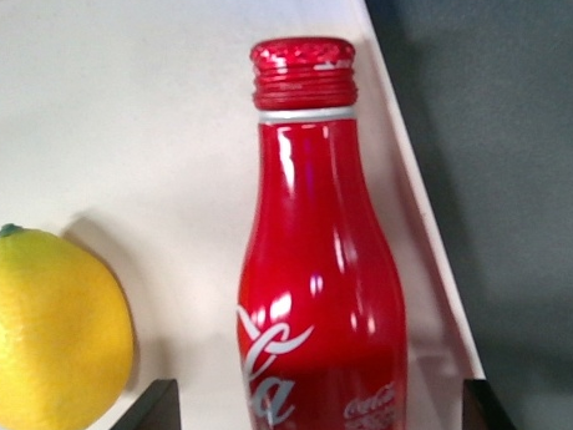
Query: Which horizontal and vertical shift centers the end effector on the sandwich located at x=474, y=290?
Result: I don't see the sandwich anywhere in the frame.
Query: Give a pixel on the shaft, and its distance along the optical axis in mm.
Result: I can't spot any shaft.
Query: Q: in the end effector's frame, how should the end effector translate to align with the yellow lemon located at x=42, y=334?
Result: Left 95 mm and up 14 mm
